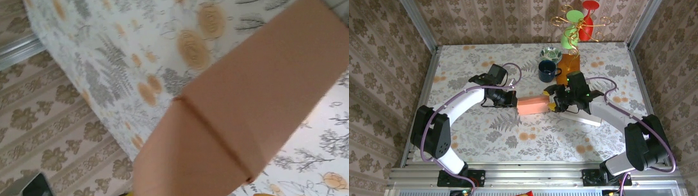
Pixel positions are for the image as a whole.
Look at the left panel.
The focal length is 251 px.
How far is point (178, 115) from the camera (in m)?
0.090
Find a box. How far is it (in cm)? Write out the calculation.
Position in the image: (248, 113)
Edges: (196, 78), (280, 148)
Size in the image = √((280 - 196)² + (148 - 78)²) = 109 px
Physical size ≈ 4.0 cm
Distance = focal length · physical size / size in the image = 251 · 4.0 / 109 = 9.2 cm
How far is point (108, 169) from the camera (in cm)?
73.9
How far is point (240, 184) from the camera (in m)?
0.085
